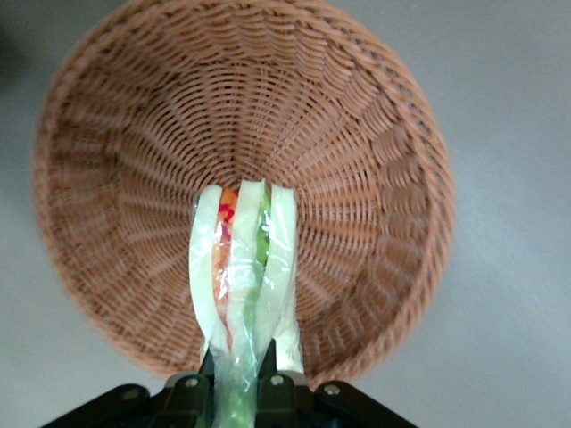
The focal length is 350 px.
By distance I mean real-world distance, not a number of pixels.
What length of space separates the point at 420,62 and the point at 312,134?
8.8 cm

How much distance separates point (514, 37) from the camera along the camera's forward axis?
226mm

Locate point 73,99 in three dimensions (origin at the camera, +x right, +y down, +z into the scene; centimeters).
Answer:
(-14.4, -8.0, 23.0)

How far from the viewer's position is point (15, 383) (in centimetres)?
38.5

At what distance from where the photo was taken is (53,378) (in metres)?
0.374

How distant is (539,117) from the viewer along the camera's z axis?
236 millimetres

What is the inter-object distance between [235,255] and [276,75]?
15.3 centimetres

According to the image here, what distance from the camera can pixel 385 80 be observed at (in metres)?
0.192

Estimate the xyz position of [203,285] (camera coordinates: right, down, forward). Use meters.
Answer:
(-0.034, 0.027, 0.140)

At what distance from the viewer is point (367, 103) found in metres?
0.221

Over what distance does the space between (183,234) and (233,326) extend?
0.166m

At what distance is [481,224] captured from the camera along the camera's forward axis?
261mm

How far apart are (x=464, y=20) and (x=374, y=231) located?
154mm

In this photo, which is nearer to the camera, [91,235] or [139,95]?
[139,95]

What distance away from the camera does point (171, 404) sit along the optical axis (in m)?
0.095

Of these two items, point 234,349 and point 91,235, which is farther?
point 91,235

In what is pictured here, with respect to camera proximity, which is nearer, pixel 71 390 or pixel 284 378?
pixel 284 378

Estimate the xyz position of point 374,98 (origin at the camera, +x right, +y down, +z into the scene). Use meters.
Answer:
(0.053, -0.074, 0.212)

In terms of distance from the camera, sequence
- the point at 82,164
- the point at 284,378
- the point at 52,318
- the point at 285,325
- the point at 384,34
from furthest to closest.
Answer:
the point at 52,318
the point at 82,164
the point at 384,34
the point at 285,325
the point at 284,378

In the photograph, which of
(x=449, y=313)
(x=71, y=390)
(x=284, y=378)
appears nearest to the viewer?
(x=284, y=378)

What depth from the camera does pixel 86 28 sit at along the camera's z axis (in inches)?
10.45

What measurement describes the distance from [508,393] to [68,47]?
463 millimetres

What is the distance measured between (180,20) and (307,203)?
145 mm
